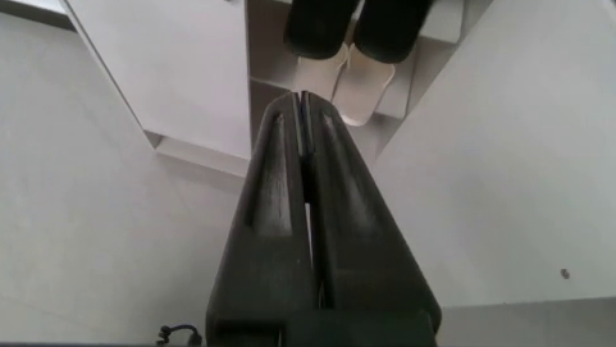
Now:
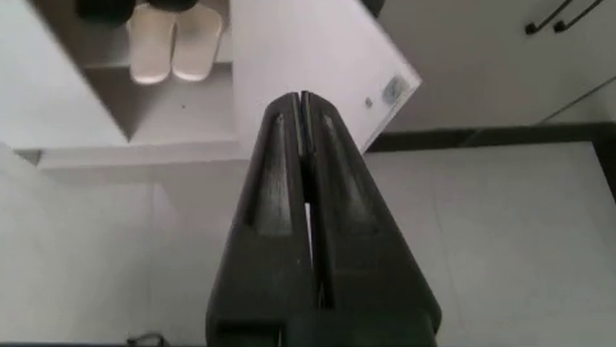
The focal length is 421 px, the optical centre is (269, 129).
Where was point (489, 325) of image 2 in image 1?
out of view
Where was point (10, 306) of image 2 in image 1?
[94, 273]
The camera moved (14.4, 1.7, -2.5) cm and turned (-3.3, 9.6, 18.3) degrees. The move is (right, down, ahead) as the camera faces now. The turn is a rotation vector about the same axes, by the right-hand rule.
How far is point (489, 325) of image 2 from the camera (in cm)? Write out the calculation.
In image 1: out of view, so can't triangulate
Estimated depth ≈ 109.0 cm
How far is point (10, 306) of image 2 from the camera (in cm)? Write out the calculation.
In image 1: (94, 273)
Lens distortion: small
Corrected for the turn = (94, 273) rotated by (3.3, -9.6, -18.3) degrees = (66, 318)
Shift in x = 66 - 10 = 56 px
Pixels from centre = 66 - 269 = -203 px
Depth = (focal length × move right - pixels from centre × move ahead) / shift = (421 × 14.4 - (-203) × (-2.5)) / 56 = (6062.4 - 507.5) / 56 = 5554.9 / 56 = 99.2 cm
